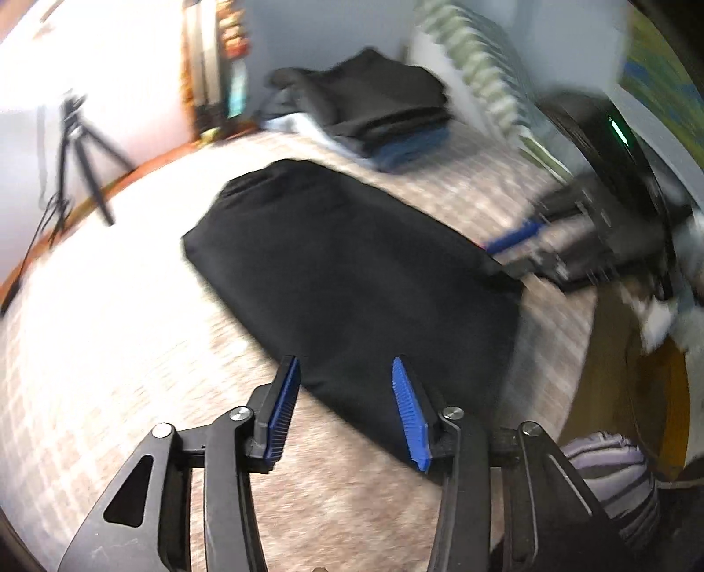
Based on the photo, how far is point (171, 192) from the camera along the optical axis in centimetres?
27.6

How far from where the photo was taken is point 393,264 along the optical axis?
0.653 feet

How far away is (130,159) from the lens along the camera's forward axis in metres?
0.31

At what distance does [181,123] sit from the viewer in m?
0.34

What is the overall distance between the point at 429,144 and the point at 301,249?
1.032 ft

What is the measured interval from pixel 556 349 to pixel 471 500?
22.8cm

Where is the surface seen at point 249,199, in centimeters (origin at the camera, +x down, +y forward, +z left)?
(-8.1, 21.8, 8.4)

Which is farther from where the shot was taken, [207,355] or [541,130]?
[541,130]

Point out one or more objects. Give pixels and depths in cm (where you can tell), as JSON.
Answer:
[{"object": "black pants", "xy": [352, 273], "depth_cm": 19.3}, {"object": "tripod", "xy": [89, 177]}]

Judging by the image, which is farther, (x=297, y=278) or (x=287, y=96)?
(x=287, y=96)

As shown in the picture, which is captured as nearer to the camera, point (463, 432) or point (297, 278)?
point (463, 432)

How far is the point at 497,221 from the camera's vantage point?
0.29 m

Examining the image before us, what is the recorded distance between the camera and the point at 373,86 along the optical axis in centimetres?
34.0

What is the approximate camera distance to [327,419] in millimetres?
153

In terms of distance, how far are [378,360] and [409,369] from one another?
5.1 cm

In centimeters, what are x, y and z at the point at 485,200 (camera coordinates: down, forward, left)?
(-12.1, 31.3, -18.8)

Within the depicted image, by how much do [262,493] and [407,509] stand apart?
0.09 m

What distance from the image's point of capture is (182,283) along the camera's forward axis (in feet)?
0.66
